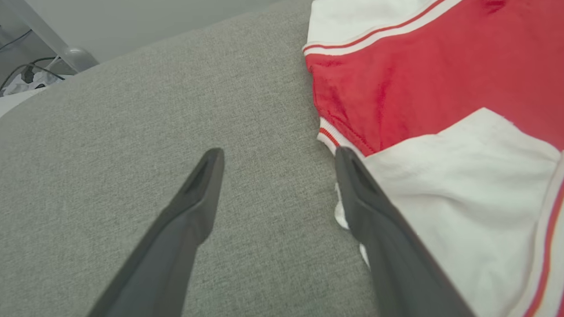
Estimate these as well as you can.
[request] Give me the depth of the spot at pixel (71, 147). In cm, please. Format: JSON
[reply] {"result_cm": 22.9}
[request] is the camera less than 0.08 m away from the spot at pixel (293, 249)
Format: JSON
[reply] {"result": false}
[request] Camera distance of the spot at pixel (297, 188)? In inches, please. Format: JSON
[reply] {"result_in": 7.2}
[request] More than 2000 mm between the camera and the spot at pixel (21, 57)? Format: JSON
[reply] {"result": false}
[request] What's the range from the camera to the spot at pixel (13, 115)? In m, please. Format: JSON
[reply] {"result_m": 0.279}
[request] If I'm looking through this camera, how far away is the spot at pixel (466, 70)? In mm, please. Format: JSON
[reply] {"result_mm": 204}
